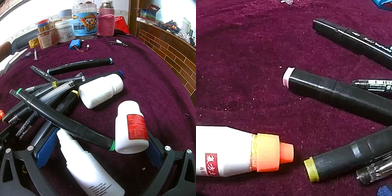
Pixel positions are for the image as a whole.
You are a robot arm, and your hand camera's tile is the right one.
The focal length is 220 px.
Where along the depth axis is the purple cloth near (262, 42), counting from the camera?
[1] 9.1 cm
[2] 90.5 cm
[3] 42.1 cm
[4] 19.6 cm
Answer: 4
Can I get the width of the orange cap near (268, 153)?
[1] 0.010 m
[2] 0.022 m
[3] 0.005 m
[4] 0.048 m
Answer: 2
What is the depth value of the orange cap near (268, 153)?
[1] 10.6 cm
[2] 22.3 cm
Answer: 1
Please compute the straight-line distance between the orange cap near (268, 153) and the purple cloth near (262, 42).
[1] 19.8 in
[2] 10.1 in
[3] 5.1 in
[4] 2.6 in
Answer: 3
